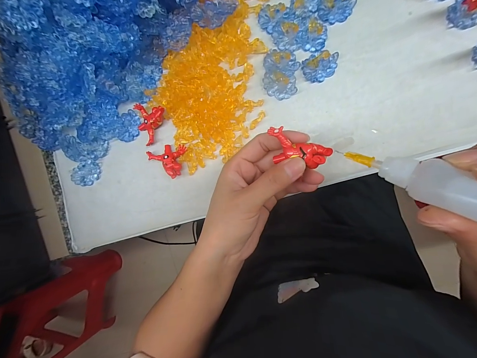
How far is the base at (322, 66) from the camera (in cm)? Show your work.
Edge pixels: (301, 66), (337, 66)
True size ~ 3.8 cm
Size in pixels = 337 - 301 = 36 px
Focal length ~ 210 px
Depth = focal length * true size / size in pixels = 210 * 3.8 / 36 = 22.2 cm
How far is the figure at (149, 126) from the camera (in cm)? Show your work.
Edge pixels: (136, 103), (148, 146)
True size ~ 5.2 cm
Size in pixels = sqrt((148 - 136)**2 + (146 - 103)**2) = 45 px
Depth = focal length * true size / size in pixels = 210 * 5.2 / 45 = 24.3 cm
